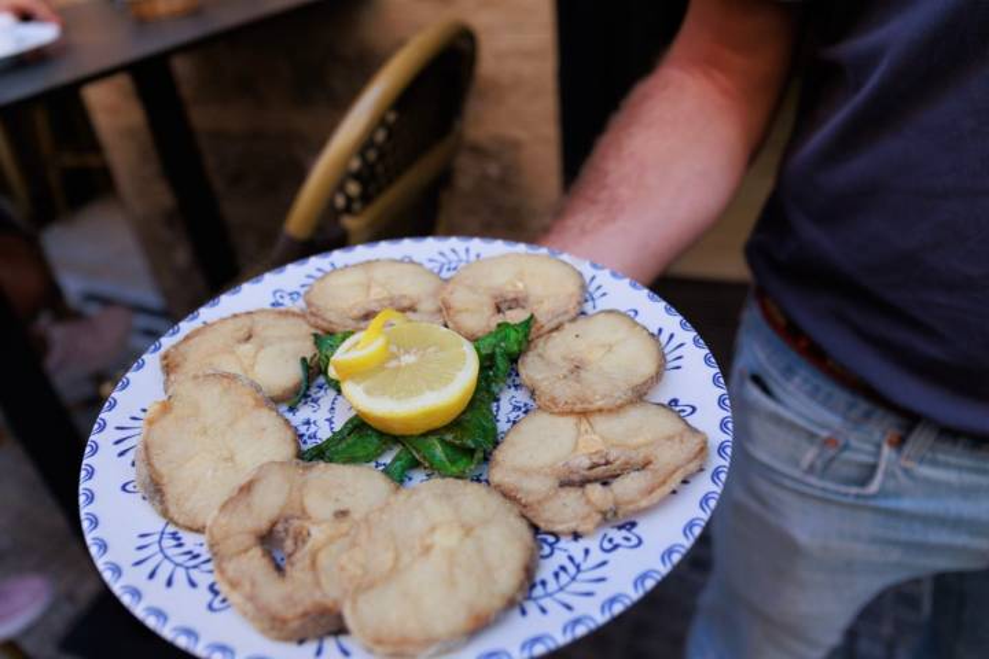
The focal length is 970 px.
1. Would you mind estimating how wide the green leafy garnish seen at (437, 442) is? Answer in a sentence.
The breadth of the green leafy garnish seen at (437, 442) is about 0.083 metres.
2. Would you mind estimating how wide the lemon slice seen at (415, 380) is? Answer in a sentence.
The breadth of the lemon slice seen at (415, 380) is about 0.061 metres.
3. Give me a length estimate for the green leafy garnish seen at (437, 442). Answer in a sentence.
The length of the green leafy garnish seen at (437, 442) is about 0.116 metres.
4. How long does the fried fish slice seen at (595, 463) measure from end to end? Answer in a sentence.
In real life, the fried fish slice seen at (595, 463) is about 0.097 metres long.
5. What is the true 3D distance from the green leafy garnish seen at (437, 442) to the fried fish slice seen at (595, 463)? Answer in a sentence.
The fried fish slice seen at (595, 463) lies at a distance from the green leafy garnish seen at (437, 442) of about 0.073 metres.
